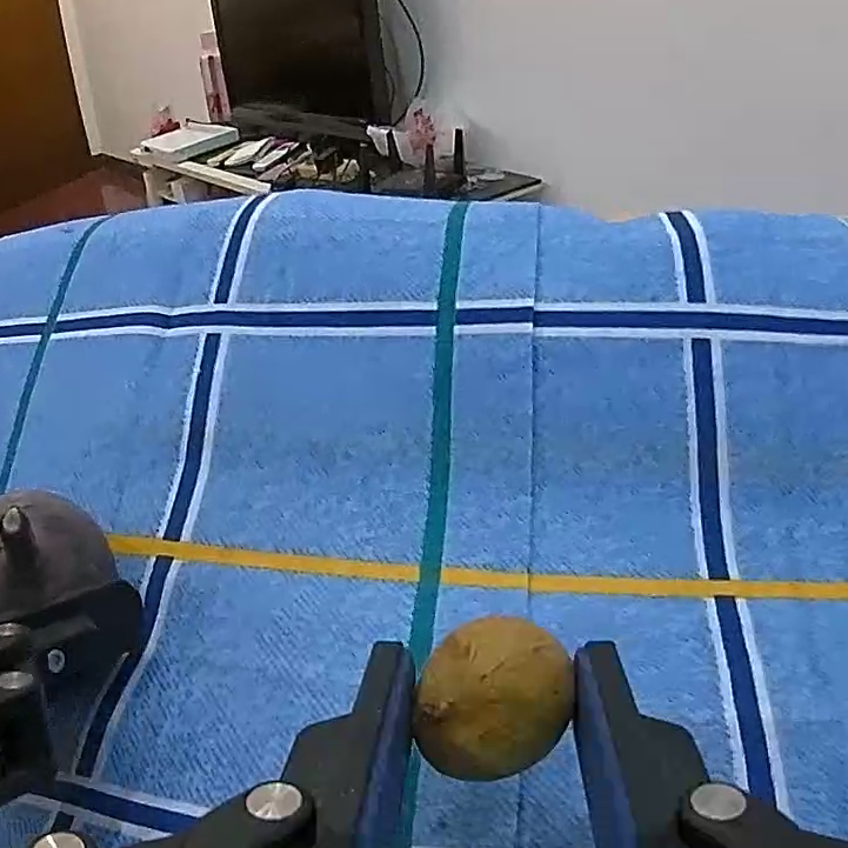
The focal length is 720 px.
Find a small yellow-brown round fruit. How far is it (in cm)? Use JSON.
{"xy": [494, 705], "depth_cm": 10.8}
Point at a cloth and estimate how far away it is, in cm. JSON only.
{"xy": [678, 439], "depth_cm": 19.6}
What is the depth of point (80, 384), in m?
0.222
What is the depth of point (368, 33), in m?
1.374
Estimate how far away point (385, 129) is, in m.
1.400
